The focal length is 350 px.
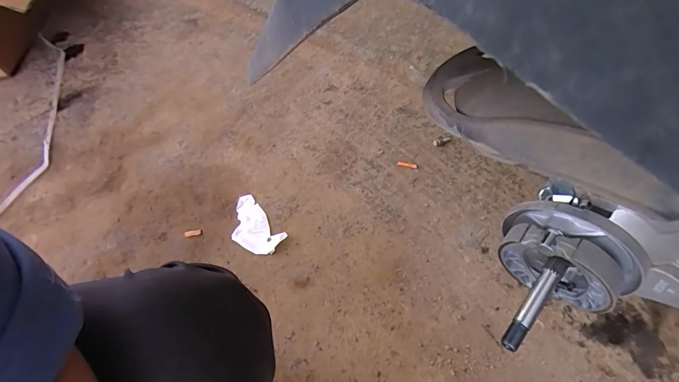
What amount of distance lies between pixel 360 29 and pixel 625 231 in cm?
83.3

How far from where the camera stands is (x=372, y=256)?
24.66 inches

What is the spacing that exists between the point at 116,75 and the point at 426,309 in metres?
1.045

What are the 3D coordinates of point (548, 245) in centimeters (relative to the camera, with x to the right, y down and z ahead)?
(20.0, 5.2, 33.3)

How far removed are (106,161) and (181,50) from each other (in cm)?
40.1

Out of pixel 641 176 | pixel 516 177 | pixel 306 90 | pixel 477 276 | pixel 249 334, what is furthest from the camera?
pixel 306 90

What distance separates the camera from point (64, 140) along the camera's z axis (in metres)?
0.838

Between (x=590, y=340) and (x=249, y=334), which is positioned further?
(x=590, y=340)

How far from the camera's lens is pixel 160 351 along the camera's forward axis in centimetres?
18.3

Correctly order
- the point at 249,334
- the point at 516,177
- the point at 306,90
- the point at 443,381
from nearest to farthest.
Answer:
the point at 249,334 < the point at 443,381 < the point at 516,177 < the point at 306,90

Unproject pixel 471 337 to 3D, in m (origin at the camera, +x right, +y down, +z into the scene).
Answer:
(0.206, 0.227, 0.542)

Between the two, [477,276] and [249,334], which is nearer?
[249,334]

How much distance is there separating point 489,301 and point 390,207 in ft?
0.769

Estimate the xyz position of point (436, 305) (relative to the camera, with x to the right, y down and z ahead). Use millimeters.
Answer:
(159, 189, 572)

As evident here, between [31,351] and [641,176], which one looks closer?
[31,351]

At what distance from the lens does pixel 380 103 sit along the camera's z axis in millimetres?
837

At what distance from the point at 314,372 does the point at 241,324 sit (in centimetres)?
36.8

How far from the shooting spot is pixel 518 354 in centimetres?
51.9

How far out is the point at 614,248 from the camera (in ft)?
1.073

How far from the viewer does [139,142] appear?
855 mm

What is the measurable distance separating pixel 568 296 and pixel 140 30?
51.49 inches

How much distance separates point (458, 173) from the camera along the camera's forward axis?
710 mm

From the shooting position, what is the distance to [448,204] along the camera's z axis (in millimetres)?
671
